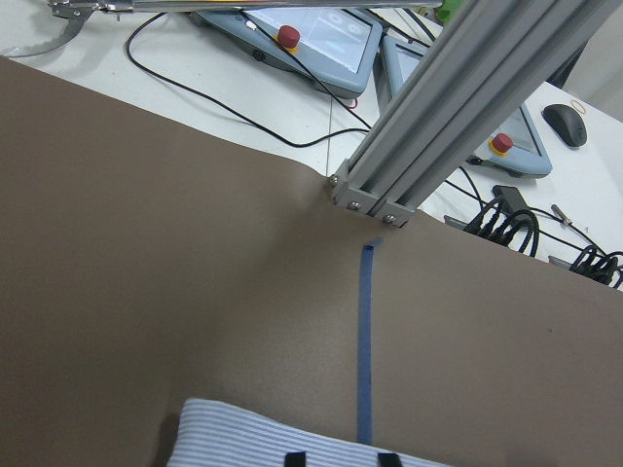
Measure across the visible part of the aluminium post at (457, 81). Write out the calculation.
True span ≈ 6.5 cm
Endpoints: (429, 53), (501, 124)
Span in the image = √((501 − 429)² + (124 − 53)²) = 101 px
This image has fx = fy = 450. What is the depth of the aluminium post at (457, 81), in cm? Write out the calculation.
Distance = focal length × true span / span in the image = 450 × 6.5 / 101 = 29.0 cm
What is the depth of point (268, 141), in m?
0.535
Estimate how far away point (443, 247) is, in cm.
38.6
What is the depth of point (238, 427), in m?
0.219
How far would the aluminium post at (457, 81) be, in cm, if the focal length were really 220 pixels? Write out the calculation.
Distance = focal length × true span / span in the image = 220 × 6.5 / 101 = 14.2 cm
